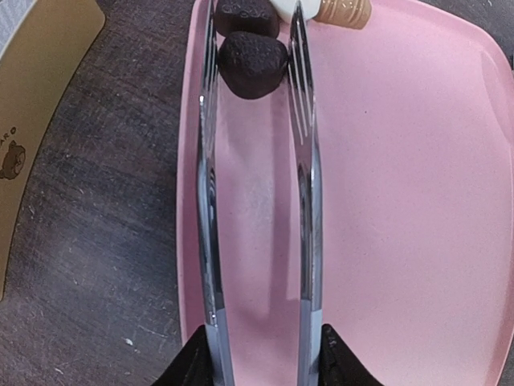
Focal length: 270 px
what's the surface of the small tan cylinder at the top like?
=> it has ridges on it.
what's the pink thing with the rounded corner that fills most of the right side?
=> a tray
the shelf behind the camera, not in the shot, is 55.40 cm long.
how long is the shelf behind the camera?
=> it's 55.40 cm long.
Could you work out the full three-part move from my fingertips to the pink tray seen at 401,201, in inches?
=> right by 2.7, then up by 1.3, then forward by 2.0
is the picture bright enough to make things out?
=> yes, it's lit well enough to see everything clearly.
